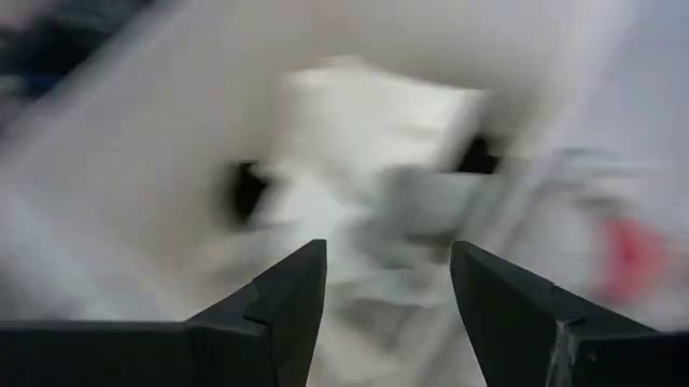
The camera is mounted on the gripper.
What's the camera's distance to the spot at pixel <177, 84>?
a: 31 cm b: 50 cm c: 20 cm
a: 31 cm
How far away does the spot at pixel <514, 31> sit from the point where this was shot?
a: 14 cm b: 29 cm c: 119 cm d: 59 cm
b: 29 cm
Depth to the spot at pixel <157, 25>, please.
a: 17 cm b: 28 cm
b: 28 cm
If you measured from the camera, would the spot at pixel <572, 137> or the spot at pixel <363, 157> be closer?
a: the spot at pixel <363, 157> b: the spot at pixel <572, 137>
a: the spot at pixel <363, 157>
